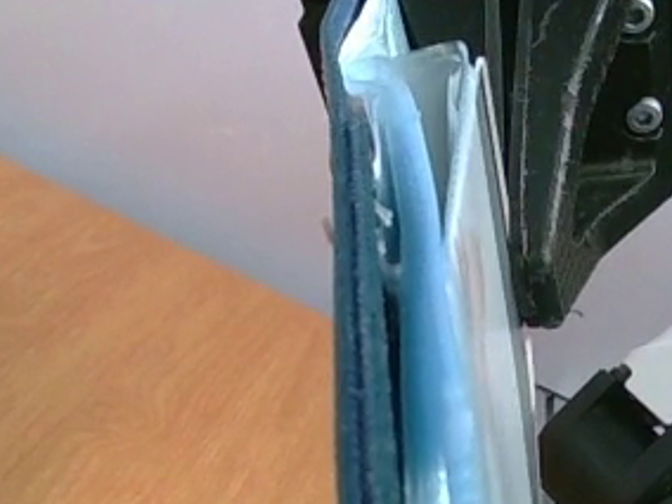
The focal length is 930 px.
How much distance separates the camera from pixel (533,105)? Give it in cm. Maybe 14.2 cm.
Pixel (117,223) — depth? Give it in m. I'd say 0.768 m.
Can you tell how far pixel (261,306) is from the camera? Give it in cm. The depth is 73.5 cm.
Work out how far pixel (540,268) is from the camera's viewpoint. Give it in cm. Somewhere near 12.9 cm.
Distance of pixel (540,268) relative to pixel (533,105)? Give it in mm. About 28 mm.
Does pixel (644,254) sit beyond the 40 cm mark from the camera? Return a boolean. true
